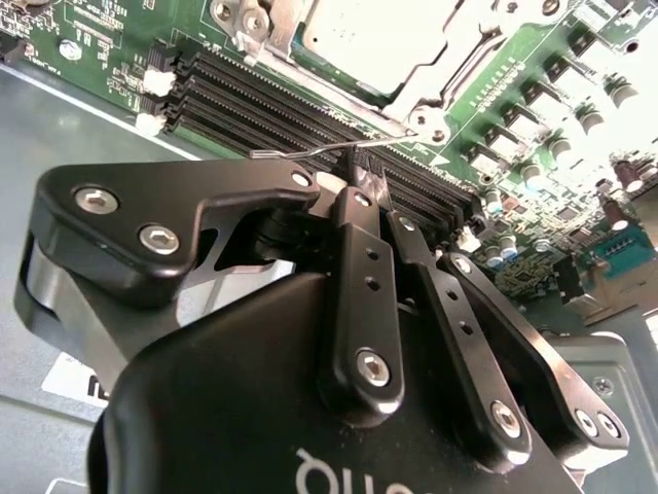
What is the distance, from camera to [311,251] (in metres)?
0.119

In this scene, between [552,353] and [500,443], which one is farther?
[552,353]

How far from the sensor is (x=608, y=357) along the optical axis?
178 millimetres

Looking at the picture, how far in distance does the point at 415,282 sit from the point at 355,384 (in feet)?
0.166

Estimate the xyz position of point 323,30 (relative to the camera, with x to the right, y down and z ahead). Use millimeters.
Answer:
(-1, -73, 138)

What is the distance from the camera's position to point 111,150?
0.562 feet

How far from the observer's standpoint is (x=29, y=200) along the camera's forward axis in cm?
14.3

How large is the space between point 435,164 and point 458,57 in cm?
5.1

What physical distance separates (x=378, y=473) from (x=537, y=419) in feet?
0.175

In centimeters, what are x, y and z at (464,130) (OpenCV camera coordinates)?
(5.7, -4.8, 16.7)

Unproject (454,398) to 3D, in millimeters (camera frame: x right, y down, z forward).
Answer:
(24, 29, 78)

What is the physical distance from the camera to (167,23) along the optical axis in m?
0.152

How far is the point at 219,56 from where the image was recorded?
158 millimetres

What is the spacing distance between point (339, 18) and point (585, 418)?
0.440 ft

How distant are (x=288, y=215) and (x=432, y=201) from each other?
0.098m

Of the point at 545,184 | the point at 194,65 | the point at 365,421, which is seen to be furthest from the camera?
the point at 545,184

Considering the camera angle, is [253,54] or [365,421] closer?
[365,421]

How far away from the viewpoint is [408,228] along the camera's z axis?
5.34 inches

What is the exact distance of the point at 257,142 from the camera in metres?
0.185

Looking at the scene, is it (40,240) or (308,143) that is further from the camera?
(308,143)

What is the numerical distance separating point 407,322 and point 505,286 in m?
0.162

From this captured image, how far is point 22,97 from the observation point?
16.5 cm

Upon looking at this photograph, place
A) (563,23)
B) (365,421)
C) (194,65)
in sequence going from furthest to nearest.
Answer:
(194,65) > (563,23) > (365,421)
